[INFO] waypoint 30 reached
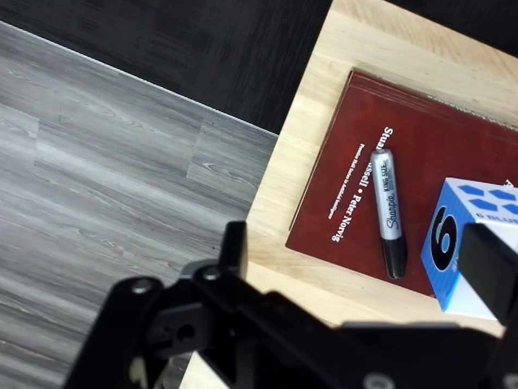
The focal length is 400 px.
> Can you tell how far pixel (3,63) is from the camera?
1.37 m
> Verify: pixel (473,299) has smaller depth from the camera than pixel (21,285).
Yes
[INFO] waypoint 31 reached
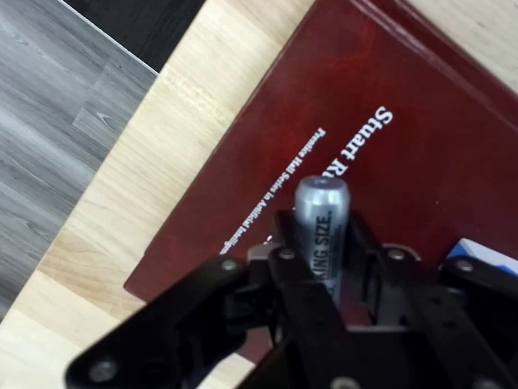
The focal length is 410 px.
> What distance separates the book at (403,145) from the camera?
0.18 m
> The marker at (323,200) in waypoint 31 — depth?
0.15 m
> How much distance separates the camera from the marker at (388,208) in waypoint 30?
0.38 m
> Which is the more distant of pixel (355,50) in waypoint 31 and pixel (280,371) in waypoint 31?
Pixel (355,50) in waypoint 31
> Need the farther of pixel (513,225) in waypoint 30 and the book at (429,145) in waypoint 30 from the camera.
The book at (429,145) in waypoint 30
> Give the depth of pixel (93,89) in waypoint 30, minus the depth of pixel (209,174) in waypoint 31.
1.16 m
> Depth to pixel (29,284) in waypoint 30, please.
1.75 m
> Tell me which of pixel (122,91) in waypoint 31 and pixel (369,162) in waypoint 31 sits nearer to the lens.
Pixel (369,162) in waypoint 31
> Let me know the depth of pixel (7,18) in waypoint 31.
1.03 m
